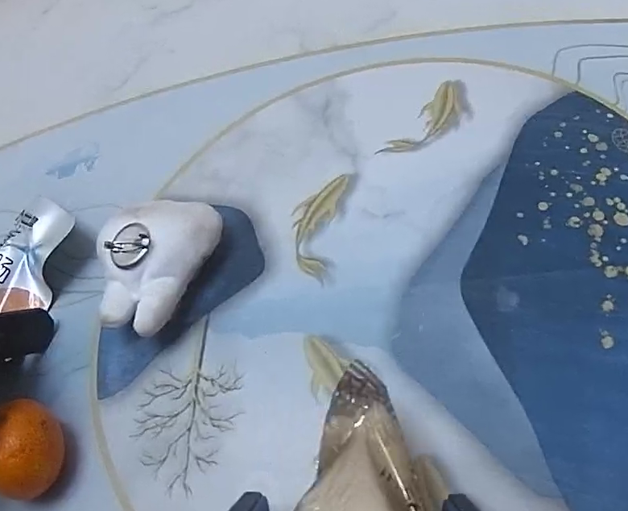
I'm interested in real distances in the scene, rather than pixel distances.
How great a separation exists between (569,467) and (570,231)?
0.277ft

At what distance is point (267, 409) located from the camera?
0.19 meters

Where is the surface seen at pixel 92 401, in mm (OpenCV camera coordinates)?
(-86, 53, 215)

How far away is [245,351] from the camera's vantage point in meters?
0.21

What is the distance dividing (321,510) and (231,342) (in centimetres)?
10.6

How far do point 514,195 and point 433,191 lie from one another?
0.03 meters

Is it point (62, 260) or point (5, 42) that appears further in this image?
point (5, 42)

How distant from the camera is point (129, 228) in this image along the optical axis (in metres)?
0.22

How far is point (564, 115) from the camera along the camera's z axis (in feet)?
0.76

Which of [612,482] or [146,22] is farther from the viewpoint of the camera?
[146,22]

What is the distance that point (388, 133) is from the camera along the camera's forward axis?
0.813 ft

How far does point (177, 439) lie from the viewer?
0.645 ft

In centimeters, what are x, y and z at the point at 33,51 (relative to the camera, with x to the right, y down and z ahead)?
(-21.3, -16.4, 40.7)

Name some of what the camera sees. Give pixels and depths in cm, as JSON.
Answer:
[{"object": "orange mandarin", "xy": [22, 450], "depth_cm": 18.4}]

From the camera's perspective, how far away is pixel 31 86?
373 mm

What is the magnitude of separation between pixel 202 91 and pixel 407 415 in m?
0.20

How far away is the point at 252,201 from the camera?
0.25 metres

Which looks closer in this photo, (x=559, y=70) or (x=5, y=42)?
(x=559, y=70)
